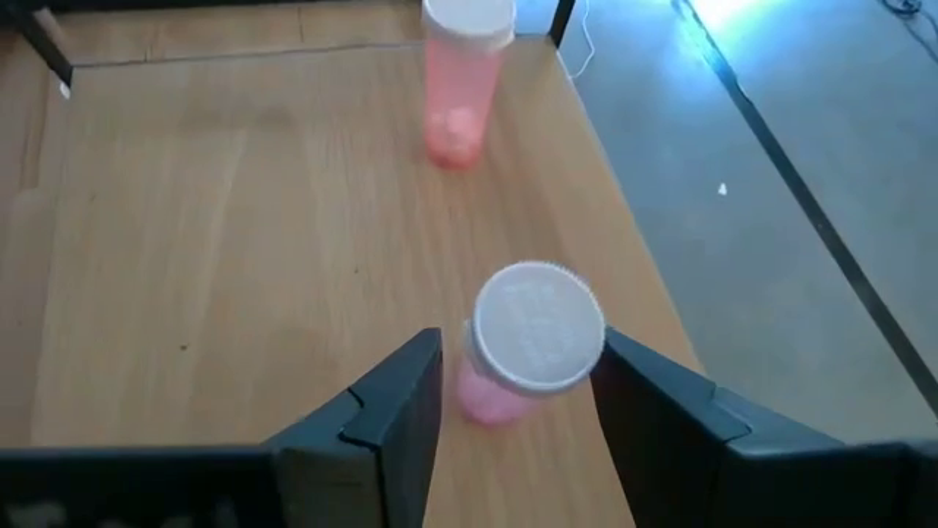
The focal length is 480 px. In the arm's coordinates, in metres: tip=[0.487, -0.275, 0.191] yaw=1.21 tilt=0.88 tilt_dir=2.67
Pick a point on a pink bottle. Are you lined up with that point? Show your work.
Pink bottle: pixel (523, 360)
Where the gripper would land if it went straight down: (524, 345)
Offset right in the picture ≈ -0.005 m
Offset up in the picture ≈ -0.009 m
Picture right, in the arm's axes = (cos(yaw), sin(yaw)) = (cos(1.21), sin(1.21)) = (0.353, 0.936)
Picture up, in the arm's axes = (-sin(yaw), cos(yaw)) = (-0.936, 0.353)
Move = offset right × picture right + offset up × picture up = -0.005 × (0.353, 0.936) + (-0.009) × (-0.936, 0.353) = (0.007, -0.008) m
New position = tip + move = (0.487, -0.275) + (0.007, -0.008) = (0.494, -0.283) m
Distance to move = √(0.007² + (-0.008)²) = 0.011 m
Lined up (within 0.02 m)? 0.011 < 0.02, so yes
